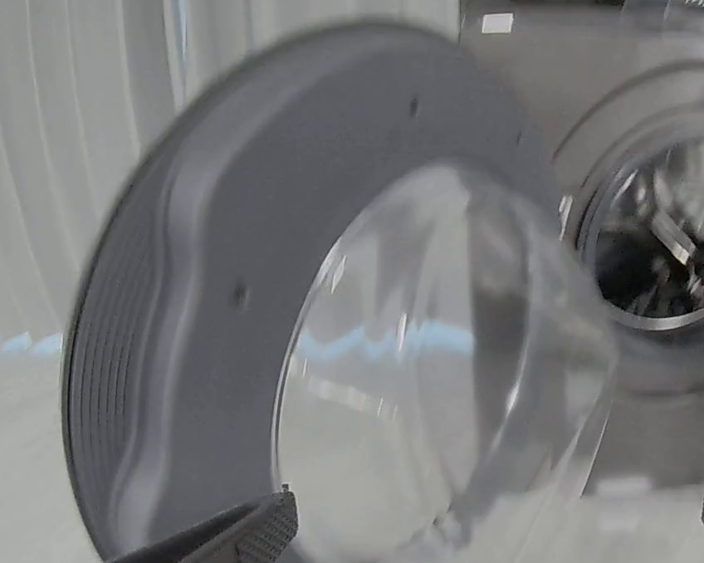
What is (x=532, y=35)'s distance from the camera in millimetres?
368

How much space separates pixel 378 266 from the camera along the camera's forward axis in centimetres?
22.3

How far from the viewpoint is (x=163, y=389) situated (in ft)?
0.511

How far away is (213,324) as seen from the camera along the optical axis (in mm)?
165

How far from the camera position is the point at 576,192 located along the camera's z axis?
16.98 inches

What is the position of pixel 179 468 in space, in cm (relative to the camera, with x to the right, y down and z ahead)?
(-7.0, 7.1, 16.3)

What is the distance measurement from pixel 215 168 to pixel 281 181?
0.028 m

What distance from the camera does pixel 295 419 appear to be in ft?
0.668

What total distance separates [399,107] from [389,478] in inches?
8.45

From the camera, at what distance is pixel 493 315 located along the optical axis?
0.957 feet

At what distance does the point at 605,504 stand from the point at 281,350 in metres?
0.705

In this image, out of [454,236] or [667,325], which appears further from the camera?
[667,325]

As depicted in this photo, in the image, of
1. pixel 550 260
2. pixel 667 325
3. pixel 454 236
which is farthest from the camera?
pixel 667 325

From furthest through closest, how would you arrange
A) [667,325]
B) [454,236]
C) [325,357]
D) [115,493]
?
1. [667,325]
2. [454,236]
3. [325,357]
4. [115,493]

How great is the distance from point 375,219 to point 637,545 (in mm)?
686

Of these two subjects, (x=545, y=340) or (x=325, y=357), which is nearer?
(x=325, y=357)

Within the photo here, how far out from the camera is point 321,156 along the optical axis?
0.604 ft

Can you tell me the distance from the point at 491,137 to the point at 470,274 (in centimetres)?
9.7

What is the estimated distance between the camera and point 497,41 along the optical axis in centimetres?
38.2

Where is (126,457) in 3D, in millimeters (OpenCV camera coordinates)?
(-88, 64, 156)

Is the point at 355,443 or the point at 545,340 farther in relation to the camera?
the point at 545,340

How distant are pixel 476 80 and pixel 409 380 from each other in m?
0.190

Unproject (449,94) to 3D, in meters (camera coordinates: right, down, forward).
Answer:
(0.051, -0.108, 0.231)
